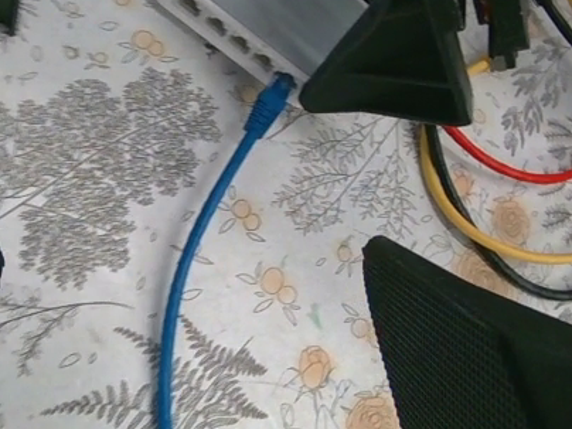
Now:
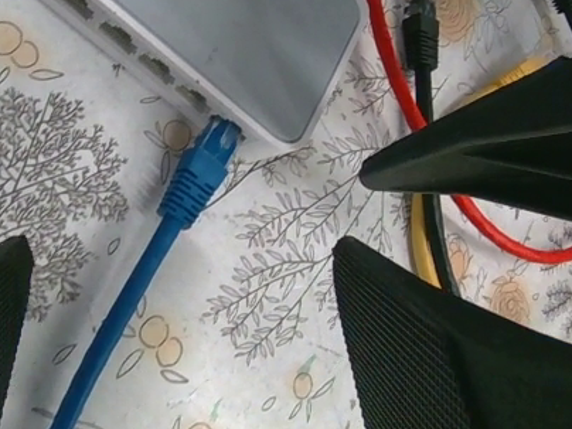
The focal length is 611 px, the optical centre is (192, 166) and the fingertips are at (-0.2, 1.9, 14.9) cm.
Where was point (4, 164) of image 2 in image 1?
[148, 108]
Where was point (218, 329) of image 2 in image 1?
[283, 211]
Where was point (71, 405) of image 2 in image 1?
[193, 238]
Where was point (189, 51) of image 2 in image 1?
[258, 30]
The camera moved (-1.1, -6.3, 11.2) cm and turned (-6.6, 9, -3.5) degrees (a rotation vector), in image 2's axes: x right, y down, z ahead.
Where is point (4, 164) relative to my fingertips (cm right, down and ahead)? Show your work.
Same point in image 1: (148, 108)
Lens distortion: small
Corrected for the turn = (148, 108) rotated by (6.6, -9, 3.5) degrees = (54, 28)
Parallax in y = 28 - 164 = -136 px
Pixels from centre = 28 - 166 = -138 px
Depth = (focal length · move down - pixels from centre · move ahead) / parallax = (611 · (-6.3) - (-138) · 11.2) / (-136) = (-3849.3 - (-1545.6)) / (-136) = -2303.7 / (-136) = 16.9 cm
Right of the camera = (x - centre x) · depth / focal length = (4 - 192) · 16.9 / 611 = -5.2 cm
Down from the camera = (y - centre y) · depth / focal length = (164 - 166) · 16.9 / 611 = -0.1 cm
Offset = (right, down, depth) - fingertips = (-5.2, -0.1, 16.9) - (-0.2, 1.9, 14.9) = (-5.0, -2.0, 2.0) cm
Between the fingers? no
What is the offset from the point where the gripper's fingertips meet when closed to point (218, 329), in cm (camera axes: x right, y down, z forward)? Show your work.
Same point in image 1: (283, 211)
Lens distortion: small
Corrected for the turn = (283, 211) rotated by (6.6, -9, 3.5) degrees = (185, 143)
Parallax in y = 143 - 329 = -186 px
Pixels from centre = 143 - 166 = -23 px
Depth = (focal length · move down - pixels from centre · move ahead) / parallax = (611 · (-6.3) - (-23) · 11.2) / (-186) = (-3849.3 - (-257.6)) / (-186) = -3591.7 / (-186) = 19.3 cm
Right of the camera = (x - centre x) · depth / focal length = (218 - 192) · 19.3 / 611 = 0.8 cm
Down from the camera = (y - centre y) · depth / focal length = (329 - 166) · 19.3 / 611 = 5.1 cm
Offset = (right, down, depth) - fingertips = (0.8, 5.1, 19.3) - (-0.2, 1.9, 14.9) = (1.0, 3.2, 4.4) cm
Between the fingers? no
